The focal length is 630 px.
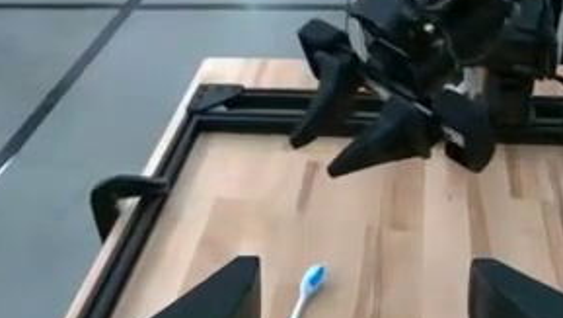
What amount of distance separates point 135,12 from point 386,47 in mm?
2786

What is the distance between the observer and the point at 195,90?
2.679 feet

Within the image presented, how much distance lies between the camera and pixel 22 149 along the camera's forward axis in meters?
2.252

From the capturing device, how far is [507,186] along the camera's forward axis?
0.650m

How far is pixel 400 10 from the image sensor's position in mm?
438

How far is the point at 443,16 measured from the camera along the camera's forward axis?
466mm

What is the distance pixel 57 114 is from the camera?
2419 mm

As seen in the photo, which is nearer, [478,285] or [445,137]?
[478,285]

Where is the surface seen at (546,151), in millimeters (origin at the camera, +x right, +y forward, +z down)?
(295, 688, -9)

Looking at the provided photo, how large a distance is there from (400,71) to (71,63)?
2473 mm

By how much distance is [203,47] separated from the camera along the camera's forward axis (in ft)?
8.976

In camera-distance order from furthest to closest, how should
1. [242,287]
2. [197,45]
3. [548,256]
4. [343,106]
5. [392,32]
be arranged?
[197,45]
[548,256]
[343,106]
[392,32]
[242,287]

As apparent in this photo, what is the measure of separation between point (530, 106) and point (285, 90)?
0.296 m

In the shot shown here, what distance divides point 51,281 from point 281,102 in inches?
47.60

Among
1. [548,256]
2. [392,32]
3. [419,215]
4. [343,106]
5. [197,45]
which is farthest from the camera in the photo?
[197,45]

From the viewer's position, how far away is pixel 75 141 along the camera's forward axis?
2267 millimetres

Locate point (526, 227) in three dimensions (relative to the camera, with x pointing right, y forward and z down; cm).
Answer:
(23.9, 60.2, 6.6)

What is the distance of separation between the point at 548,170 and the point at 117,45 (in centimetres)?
242.7

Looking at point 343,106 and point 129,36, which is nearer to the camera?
point 343,106

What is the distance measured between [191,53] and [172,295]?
7.269 feet

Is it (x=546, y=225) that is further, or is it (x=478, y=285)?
(x=546, y=225)

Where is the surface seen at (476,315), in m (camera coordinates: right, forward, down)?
(0.032, 0.100, 0.025)

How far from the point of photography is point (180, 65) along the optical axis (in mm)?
2628
